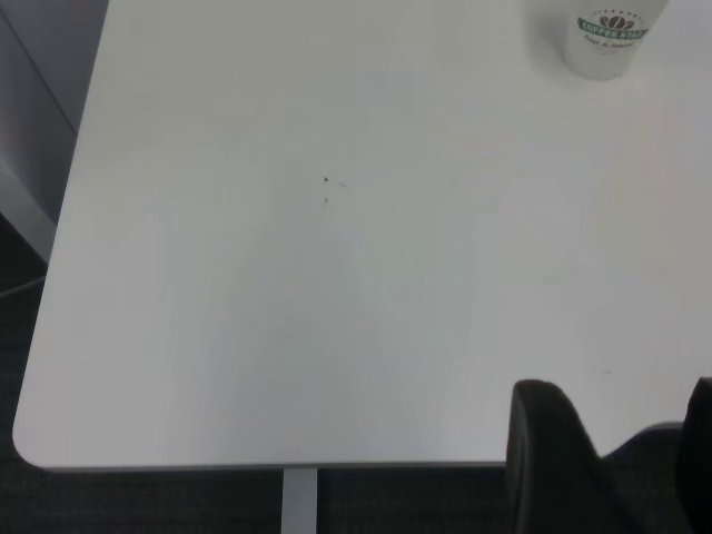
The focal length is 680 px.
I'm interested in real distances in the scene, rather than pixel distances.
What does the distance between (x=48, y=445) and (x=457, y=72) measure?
0.455 meters

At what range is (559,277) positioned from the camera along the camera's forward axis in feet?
1.732

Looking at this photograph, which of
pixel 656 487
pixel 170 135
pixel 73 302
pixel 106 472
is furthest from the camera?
pixel 656 487

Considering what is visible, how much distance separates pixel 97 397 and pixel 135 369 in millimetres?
31

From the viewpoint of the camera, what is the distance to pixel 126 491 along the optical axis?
136.3 centimetres

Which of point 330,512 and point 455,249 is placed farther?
point 330,512

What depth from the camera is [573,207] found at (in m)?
0.556

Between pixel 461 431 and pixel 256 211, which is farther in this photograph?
pixel 256 211

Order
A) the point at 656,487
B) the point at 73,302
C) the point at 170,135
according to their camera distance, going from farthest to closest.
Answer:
the point at 656,487 → the point at 170,135 → the point at 73,302

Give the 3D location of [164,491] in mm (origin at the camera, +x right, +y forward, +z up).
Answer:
(-395, 1361, -429)

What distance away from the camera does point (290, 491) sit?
4.307ft

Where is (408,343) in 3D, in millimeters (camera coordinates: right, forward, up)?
(34, 506, -51)

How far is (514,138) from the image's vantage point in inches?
23.24

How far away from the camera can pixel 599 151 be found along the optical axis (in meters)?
0.581

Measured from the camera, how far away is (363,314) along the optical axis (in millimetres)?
518

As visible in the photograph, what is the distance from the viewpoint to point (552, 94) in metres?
0.611

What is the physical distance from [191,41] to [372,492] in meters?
0.967

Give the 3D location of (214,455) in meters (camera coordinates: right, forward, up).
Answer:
(-0.103, 0.470, -0.124)

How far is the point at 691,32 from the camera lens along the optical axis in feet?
2.102

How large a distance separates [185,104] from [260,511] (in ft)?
3.109

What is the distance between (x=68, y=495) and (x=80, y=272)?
3.281 ft

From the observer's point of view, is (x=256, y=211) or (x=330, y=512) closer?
(x=256, y=211)

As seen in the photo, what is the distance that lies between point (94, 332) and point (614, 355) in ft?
1.265
